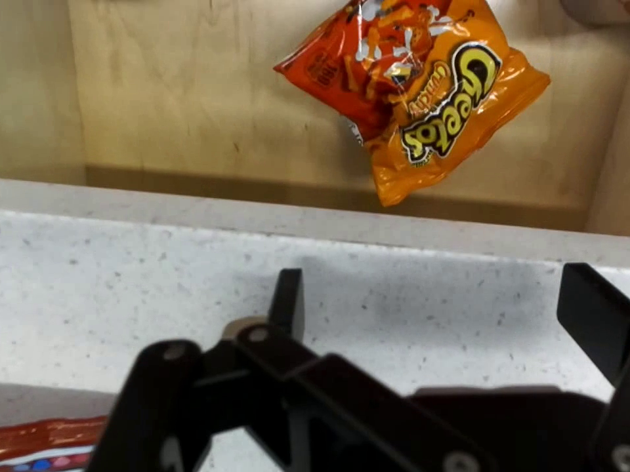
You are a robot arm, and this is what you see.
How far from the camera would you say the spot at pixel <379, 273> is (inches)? 6.9 inches.
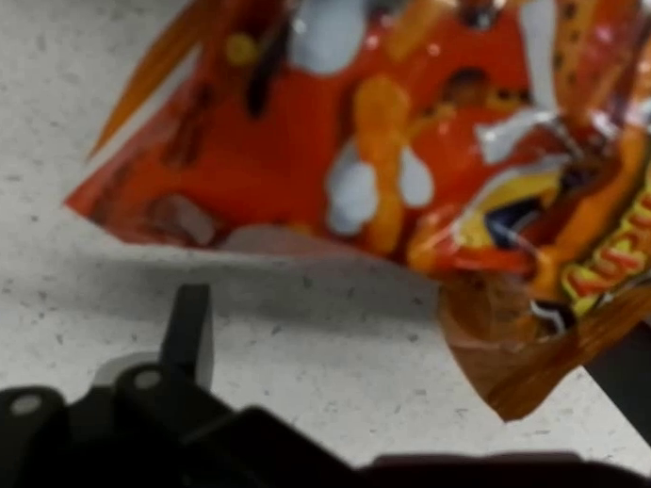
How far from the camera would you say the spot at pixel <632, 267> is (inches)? 4.0 inches.
